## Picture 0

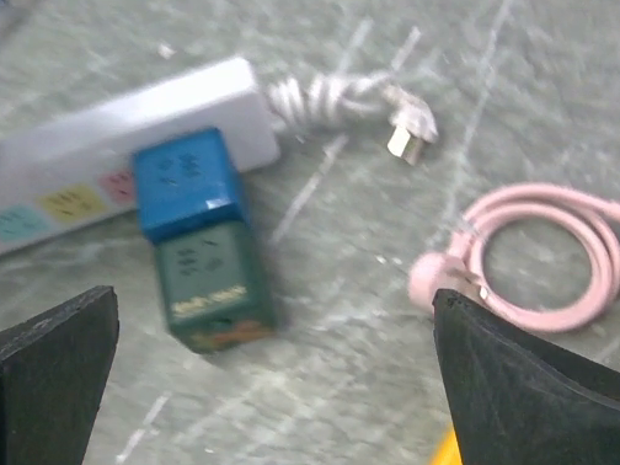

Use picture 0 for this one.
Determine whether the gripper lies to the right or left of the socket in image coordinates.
right
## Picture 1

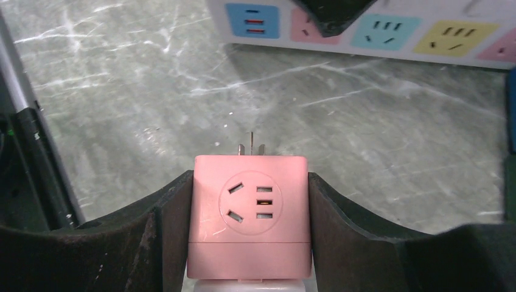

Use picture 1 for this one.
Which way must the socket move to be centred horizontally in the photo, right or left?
left
